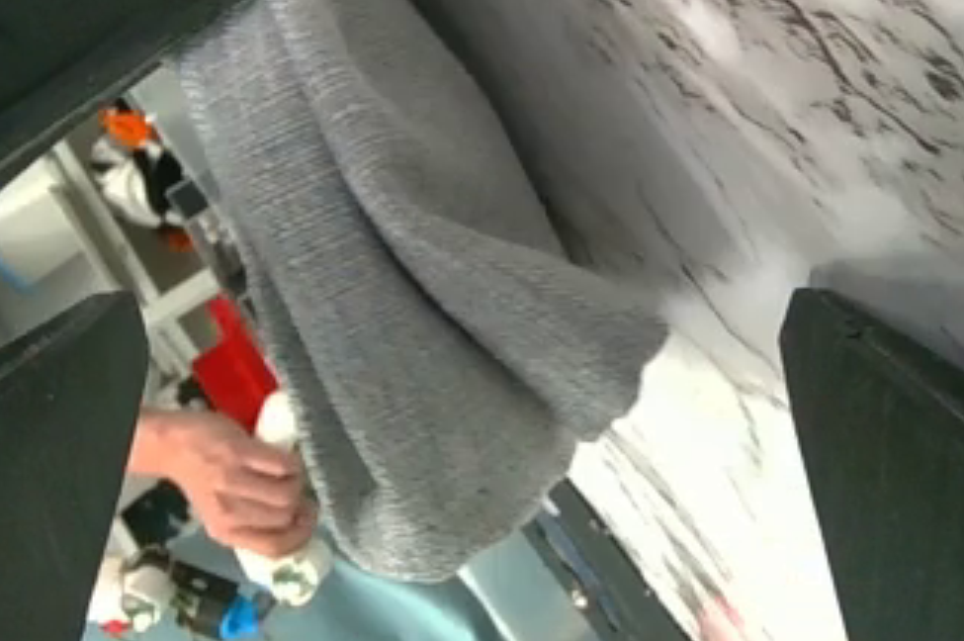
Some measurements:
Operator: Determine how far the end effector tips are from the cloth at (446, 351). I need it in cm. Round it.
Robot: The distance separating the cloth at (446, 351) from the fingertips is 1 cm.
